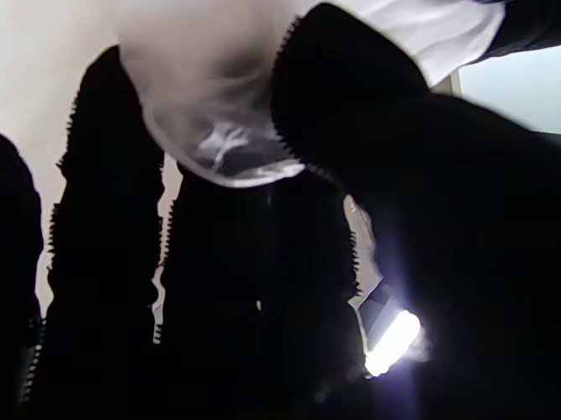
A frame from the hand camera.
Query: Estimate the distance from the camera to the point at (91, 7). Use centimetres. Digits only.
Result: 58
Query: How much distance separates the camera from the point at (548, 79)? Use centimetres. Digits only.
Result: 267
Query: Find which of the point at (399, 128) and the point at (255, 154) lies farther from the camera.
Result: point at (255, 154)
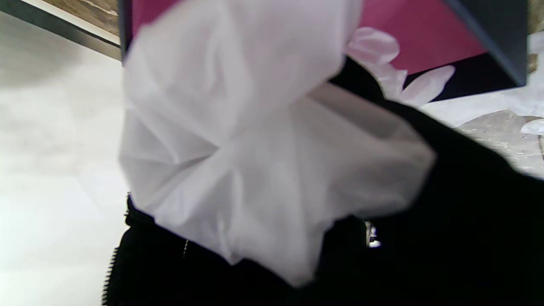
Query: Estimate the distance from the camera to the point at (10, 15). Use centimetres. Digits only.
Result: 23
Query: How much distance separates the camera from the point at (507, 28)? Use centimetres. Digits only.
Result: 7
